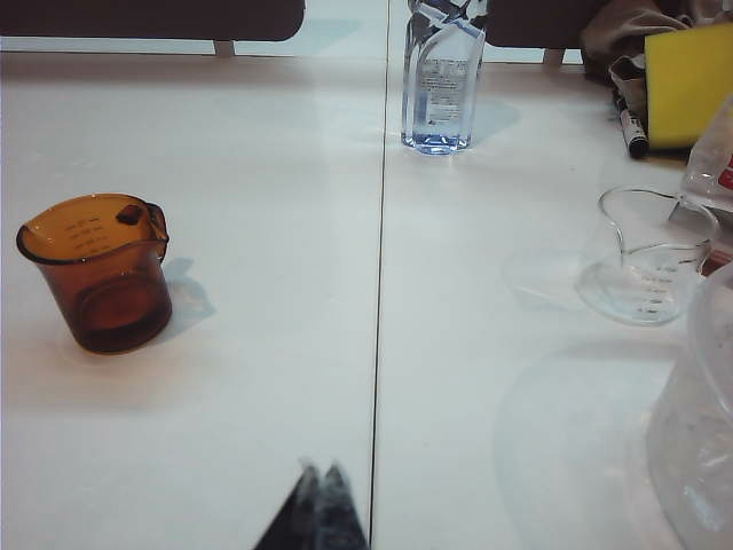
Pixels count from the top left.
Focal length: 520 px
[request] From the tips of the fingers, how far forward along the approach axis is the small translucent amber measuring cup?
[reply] 5.3 inches
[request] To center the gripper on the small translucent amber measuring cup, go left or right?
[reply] left
